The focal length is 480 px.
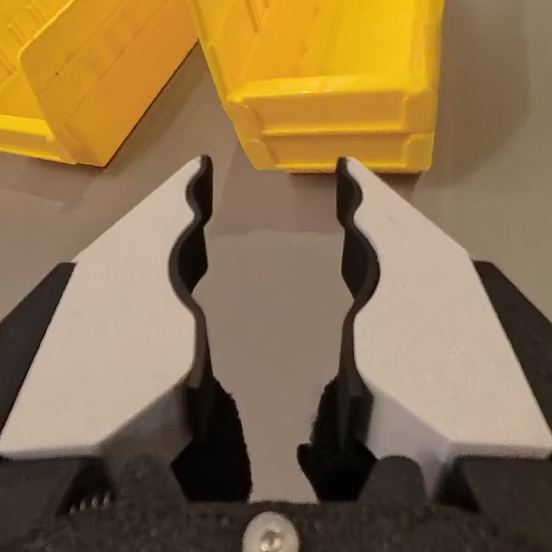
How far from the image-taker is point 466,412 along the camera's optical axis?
0.069 m

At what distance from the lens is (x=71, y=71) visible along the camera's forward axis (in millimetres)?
288

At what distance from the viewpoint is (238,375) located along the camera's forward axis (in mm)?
240

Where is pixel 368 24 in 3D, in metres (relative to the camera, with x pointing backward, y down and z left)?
(-0.318, -0.178, -0.065)

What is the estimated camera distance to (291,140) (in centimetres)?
24.4

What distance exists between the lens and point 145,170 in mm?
332

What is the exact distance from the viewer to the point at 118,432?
0.222 feet

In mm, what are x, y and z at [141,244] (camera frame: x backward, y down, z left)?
(-98, -7, 27)

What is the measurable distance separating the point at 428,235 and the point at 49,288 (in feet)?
0.244

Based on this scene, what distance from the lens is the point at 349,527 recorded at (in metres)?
0.055

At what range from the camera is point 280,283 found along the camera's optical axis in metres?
0.258

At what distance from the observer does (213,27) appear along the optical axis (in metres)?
0.205

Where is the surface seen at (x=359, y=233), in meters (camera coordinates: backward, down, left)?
(-0.101, -0.010, -0.017)
